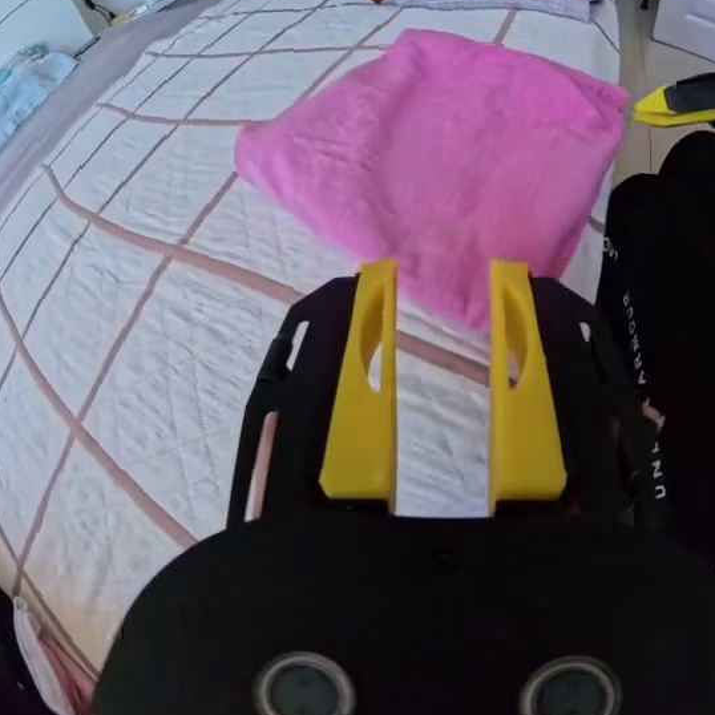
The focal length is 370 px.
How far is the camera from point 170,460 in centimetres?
25.4

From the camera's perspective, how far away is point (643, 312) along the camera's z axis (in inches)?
11.29

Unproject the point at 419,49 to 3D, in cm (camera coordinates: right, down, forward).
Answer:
(5.6, -33.1, 30.9)

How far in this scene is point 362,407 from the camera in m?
0.082

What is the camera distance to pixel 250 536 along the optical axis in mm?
60

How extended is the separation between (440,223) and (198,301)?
0.203 m

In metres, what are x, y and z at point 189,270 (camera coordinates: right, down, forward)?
(-0.151, -0.070, 0.312)

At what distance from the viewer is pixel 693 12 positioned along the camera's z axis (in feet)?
2.478

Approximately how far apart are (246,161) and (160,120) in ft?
1.126

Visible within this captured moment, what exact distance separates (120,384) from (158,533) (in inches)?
4.92

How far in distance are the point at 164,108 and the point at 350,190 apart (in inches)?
18.63

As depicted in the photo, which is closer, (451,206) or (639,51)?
(451,206)

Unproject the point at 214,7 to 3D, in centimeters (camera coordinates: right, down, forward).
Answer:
(-46.2, -92.1, 70.3)

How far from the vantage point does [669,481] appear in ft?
0.784

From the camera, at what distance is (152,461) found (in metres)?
0.257

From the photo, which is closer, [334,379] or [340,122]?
[334,379]

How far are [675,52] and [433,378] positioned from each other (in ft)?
7.516

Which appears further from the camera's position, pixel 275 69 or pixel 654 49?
pixel 654 49

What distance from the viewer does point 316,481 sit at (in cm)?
7.3

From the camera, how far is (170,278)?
1.035 feet

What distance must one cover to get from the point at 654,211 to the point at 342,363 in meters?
0.398

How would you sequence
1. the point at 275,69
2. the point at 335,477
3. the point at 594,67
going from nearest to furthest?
the point at 335,477
the point at 594,67
the point at 275,69

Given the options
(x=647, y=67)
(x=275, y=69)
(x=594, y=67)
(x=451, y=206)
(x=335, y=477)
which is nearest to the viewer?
(x=335, y=477)
